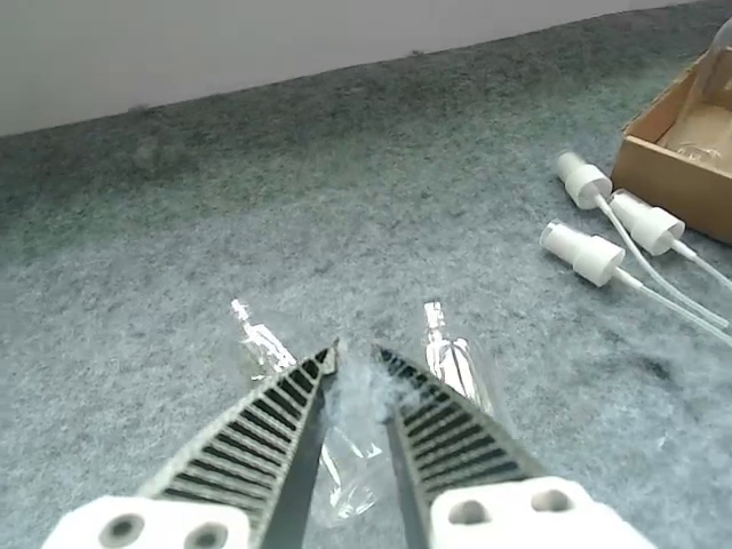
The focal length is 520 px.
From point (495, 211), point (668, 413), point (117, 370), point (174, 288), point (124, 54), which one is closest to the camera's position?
point (668, 413)

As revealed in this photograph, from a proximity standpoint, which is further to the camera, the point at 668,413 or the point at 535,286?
the point at 535,286

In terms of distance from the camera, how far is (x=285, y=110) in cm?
42.3

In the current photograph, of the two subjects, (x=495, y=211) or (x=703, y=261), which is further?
(x=495, y=211)

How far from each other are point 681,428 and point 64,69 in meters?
0.466

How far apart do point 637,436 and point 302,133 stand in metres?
0.300

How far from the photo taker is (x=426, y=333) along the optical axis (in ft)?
0.884

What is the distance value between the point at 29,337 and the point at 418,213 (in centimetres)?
23.4

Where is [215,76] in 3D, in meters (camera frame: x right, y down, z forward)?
(-0.127, -0.167, 0.436)

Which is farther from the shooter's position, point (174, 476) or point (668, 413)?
point (668, 413)

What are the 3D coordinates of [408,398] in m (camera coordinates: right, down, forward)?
(0.009, 0.027, 0.110)

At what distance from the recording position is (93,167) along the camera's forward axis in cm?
38.4

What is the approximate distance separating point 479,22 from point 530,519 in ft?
1.599

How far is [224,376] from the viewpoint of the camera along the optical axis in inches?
10.17

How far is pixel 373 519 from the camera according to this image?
210 mm

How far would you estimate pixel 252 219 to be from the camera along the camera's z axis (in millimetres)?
337

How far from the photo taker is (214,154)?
387 mm

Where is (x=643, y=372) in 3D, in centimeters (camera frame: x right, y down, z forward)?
(13.2, 4.7, 24.8)

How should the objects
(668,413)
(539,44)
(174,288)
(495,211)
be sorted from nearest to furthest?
(668,413) < (174,288) < (495,211) < (539,44)

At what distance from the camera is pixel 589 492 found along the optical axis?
213 millimetres

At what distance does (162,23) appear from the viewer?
398 millimetres

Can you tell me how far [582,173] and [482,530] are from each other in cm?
29.0

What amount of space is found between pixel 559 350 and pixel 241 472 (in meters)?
0.206
